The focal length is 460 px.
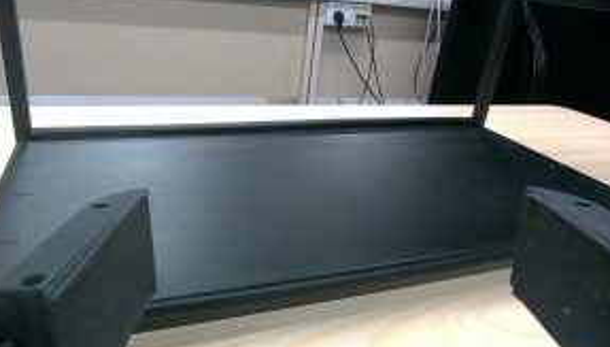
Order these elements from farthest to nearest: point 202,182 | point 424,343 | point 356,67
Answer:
1. point 356,67
2. point 202,182
3. point 424,343

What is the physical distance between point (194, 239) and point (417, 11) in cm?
154.1

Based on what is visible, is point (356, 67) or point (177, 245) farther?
point (356, 67)

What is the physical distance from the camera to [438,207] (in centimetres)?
24.8

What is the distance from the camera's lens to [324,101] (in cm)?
159.4

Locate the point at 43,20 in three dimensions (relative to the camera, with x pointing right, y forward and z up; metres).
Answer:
(-0.685, 1.195, 0.401)

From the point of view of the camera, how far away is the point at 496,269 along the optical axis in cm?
21.0

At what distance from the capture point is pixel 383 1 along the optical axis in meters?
1.48

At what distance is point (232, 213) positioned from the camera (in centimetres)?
22.0

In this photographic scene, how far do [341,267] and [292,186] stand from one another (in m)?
0.07

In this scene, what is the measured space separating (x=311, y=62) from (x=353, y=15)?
19.9 centimetres

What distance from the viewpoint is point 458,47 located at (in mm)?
1351

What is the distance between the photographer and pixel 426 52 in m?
1.64

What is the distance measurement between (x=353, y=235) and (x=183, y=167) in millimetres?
107

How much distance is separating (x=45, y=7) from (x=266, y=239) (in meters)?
1.27

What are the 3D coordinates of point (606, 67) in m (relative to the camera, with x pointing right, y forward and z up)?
(0.674, 1.038, 0.237)

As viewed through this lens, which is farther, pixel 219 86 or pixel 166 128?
pixel 219 86

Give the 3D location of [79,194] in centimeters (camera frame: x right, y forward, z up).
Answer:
(-11.1, 22.4, -1.1)

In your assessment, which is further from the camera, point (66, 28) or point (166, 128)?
point (66, 28)

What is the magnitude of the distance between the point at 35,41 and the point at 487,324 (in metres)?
1.37

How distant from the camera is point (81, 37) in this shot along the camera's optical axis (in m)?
1.25

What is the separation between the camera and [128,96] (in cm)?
136.0

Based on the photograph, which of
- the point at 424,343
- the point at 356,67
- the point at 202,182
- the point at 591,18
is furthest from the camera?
the point at 356,67
